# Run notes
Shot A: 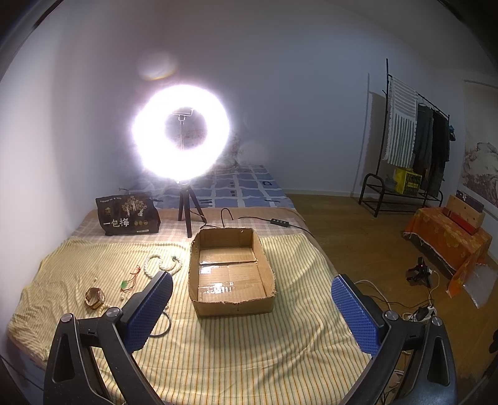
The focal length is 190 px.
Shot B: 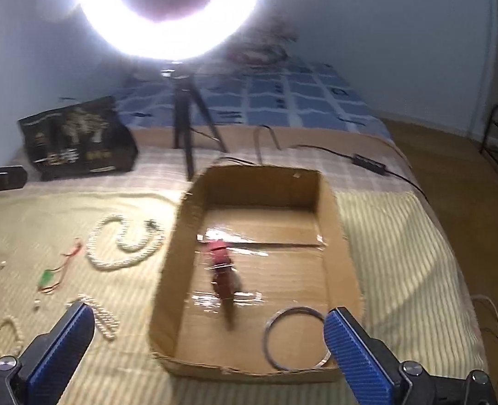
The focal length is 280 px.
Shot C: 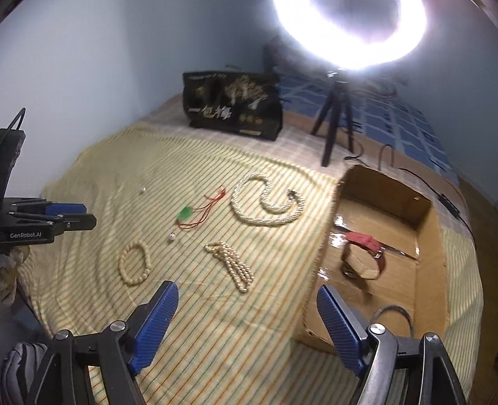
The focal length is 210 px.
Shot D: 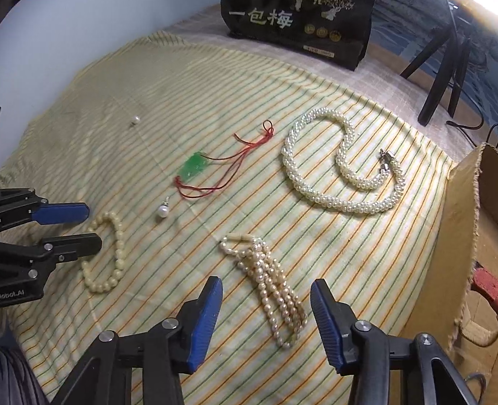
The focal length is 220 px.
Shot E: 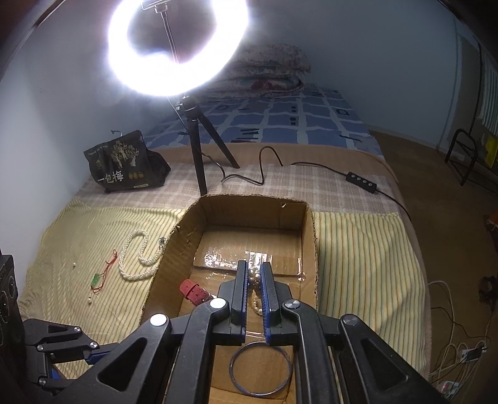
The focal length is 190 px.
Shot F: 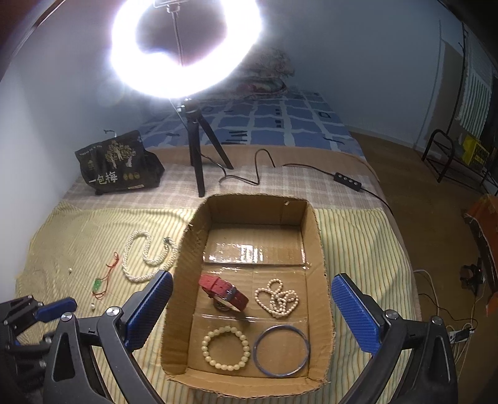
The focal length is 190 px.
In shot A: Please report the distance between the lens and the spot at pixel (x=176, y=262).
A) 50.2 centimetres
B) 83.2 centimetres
A
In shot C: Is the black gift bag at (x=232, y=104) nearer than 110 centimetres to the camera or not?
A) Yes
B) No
A
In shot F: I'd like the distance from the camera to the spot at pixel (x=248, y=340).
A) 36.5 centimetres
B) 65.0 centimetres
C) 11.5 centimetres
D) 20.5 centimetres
D
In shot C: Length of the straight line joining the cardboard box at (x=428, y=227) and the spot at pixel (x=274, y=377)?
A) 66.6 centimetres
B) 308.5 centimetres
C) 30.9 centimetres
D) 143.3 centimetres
C
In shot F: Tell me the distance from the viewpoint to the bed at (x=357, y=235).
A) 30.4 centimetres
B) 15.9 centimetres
A
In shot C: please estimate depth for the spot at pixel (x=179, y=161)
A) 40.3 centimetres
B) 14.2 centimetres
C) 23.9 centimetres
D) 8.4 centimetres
A
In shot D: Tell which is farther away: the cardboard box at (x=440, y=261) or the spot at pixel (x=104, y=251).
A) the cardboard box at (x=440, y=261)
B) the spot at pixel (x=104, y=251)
B
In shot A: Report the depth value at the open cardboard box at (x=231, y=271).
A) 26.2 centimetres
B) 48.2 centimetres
B
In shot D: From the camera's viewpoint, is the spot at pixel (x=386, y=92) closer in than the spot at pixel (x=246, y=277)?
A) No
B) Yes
A
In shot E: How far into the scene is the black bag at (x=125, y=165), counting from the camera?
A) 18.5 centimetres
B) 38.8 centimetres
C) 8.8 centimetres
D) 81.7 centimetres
B
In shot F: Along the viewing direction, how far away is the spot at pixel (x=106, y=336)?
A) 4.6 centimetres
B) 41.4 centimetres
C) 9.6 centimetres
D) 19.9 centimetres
A
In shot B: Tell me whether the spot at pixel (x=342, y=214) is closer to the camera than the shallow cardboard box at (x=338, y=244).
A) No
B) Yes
A
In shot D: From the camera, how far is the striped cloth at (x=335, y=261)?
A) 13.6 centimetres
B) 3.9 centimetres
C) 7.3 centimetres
A
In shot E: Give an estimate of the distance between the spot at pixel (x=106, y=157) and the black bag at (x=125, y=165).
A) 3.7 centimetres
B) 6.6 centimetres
B
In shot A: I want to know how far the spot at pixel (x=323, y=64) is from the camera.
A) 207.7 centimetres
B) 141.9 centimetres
B
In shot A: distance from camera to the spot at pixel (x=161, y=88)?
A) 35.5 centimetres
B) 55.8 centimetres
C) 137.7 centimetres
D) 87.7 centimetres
C
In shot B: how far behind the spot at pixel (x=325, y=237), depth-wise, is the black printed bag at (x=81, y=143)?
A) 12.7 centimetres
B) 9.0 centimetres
A
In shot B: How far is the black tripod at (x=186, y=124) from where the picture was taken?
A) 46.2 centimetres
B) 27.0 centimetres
A
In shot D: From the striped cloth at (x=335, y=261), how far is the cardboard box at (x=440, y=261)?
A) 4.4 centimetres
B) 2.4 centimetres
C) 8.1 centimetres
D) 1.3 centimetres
C
